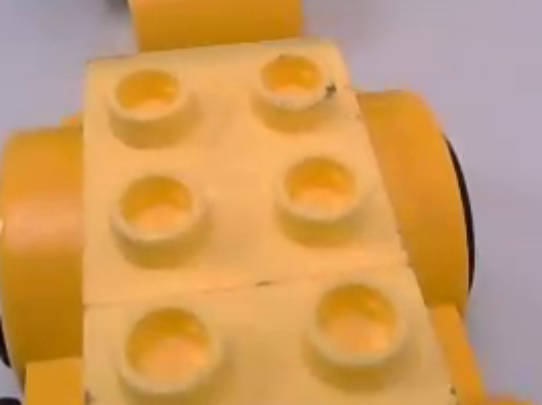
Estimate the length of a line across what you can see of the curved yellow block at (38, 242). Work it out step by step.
Actual size ≈ 2.8 cm
Opposite edges: (38, 131), (38, 359)
Size in the image = 359 - 131 = 228 px
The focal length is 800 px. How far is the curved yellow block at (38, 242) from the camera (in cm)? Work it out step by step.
Depth = focal length · actual size / size in the image = 800 · 2.8 / 228 = 9.8 cm
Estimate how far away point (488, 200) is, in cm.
13.5
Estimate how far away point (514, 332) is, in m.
0.117
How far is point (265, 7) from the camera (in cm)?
15.2
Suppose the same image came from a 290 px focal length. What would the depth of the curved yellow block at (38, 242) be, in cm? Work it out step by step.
Depth = focal length · actual size / size in the image = 290 · 2.8 / 228 = 3.6 cm
